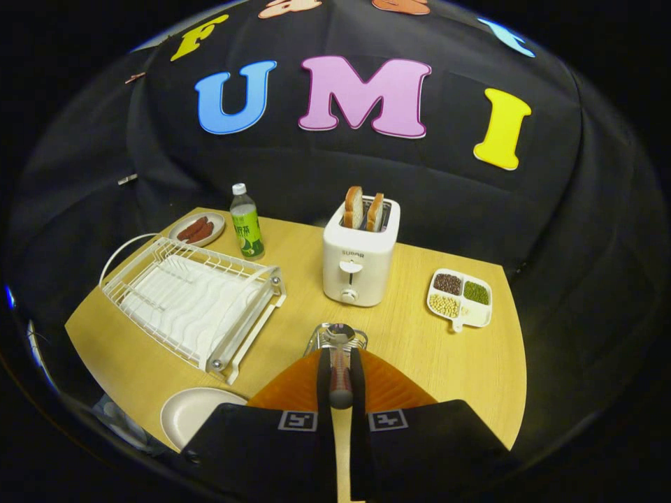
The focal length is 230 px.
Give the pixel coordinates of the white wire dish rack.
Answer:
(191, 300)

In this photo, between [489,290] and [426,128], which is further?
[426,128]

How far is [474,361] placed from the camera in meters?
0.300

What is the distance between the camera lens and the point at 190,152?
2.220 feet

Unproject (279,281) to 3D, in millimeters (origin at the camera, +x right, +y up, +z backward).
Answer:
(-103, -62, -407)

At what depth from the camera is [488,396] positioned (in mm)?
232

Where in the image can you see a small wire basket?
[317, 341]

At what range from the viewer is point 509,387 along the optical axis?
234 mm

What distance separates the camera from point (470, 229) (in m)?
0.641

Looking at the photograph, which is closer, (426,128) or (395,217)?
(395,217)

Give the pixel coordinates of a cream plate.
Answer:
(195,416)

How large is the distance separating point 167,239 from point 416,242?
2.481 feet

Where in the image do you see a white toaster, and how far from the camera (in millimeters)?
(359, 262), 365 millimeters

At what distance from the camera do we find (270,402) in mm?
75

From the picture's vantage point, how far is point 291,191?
27.83 inches

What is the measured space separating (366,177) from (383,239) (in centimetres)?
34.7

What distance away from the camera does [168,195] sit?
33.74 inches

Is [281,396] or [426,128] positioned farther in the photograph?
[426,128]

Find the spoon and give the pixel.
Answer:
[340, 390]

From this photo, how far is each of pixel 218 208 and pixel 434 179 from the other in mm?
800

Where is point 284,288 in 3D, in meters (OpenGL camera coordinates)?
(-0.100, -0.082, -0.439)

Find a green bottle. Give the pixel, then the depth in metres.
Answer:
(247,222), 0.482 metres

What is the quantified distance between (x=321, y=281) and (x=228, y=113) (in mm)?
677
